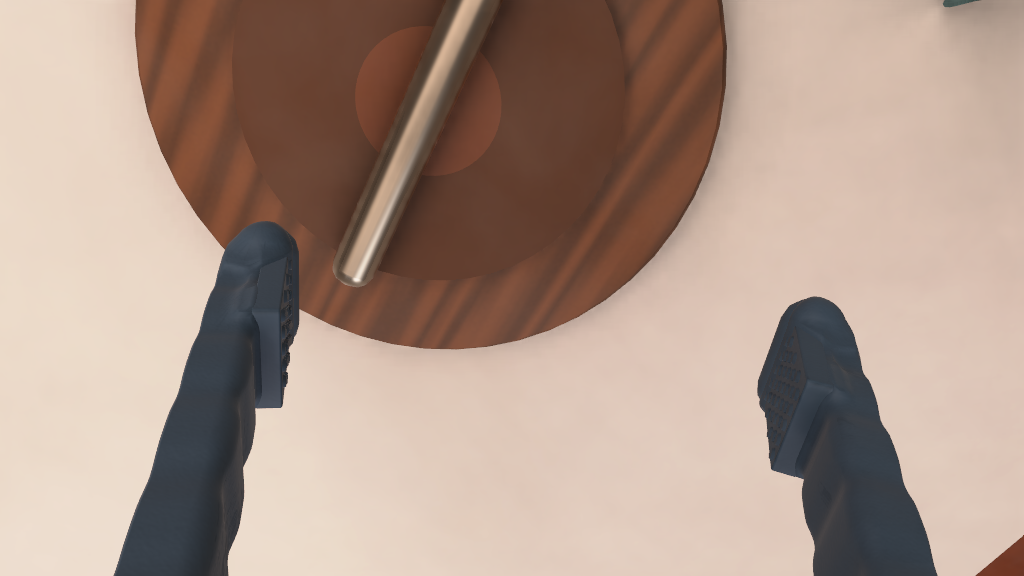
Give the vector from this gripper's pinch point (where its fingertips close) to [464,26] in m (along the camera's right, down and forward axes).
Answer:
(-0.023, -0.095, 0.045)

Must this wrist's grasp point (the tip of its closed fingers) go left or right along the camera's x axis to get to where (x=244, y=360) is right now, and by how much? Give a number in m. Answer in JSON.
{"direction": "left", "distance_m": 0.056}

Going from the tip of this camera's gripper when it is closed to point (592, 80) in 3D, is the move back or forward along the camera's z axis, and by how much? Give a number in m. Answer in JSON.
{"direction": "forward", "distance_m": 0.069}

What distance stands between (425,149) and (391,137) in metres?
0.013

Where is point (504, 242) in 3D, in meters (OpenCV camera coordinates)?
(-0.003, -0.019, 0.275)

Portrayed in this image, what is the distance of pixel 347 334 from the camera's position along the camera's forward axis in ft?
1.065

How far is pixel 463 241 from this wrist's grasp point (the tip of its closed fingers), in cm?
10.6

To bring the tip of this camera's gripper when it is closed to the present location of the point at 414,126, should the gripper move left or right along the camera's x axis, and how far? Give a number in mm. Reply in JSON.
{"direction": "left", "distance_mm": 42}

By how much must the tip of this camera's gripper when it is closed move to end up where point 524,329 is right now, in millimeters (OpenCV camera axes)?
(-1, 13, 124)

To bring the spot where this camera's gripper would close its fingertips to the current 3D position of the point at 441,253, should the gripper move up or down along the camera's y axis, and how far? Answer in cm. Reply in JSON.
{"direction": "up", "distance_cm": 2.1}

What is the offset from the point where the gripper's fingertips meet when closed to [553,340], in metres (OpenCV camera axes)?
(0.014, 0.020, 0.147)

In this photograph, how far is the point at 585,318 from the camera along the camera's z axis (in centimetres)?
31.8

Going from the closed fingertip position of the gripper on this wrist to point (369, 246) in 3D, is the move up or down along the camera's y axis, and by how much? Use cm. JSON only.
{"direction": "up", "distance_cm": 2.3}

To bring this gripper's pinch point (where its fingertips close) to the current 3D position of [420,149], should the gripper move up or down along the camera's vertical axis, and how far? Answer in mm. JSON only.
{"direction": "up", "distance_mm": 57}

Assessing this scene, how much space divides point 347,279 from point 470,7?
11.4 cm

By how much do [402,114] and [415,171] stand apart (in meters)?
0.021

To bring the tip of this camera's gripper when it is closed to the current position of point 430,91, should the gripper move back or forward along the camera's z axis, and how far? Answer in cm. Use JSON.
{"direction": "forward", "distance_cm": 5.5}

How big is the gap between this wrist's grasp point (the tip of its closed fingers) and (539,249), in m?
0.103

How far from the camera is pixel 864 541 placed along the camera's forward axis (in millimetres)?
103

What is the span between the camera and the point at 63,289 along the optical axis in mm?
317
